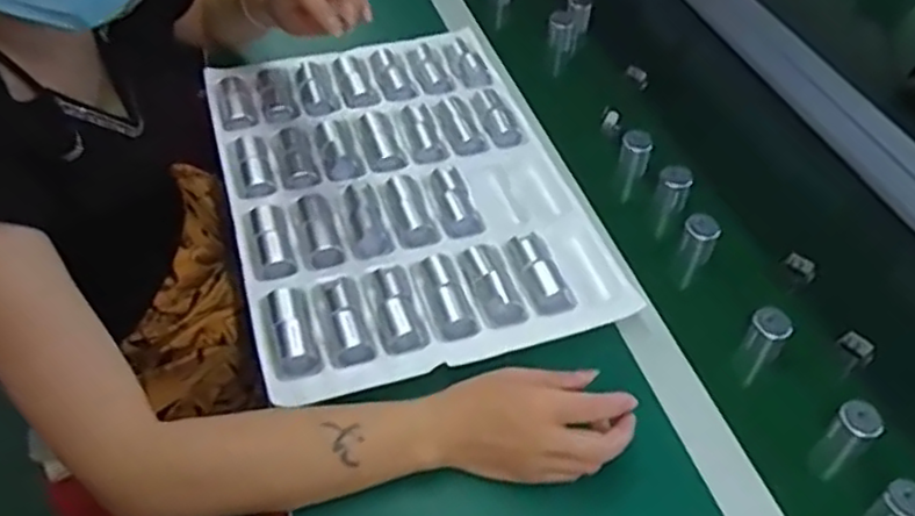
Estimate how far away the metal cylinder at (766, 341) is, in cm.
66.6
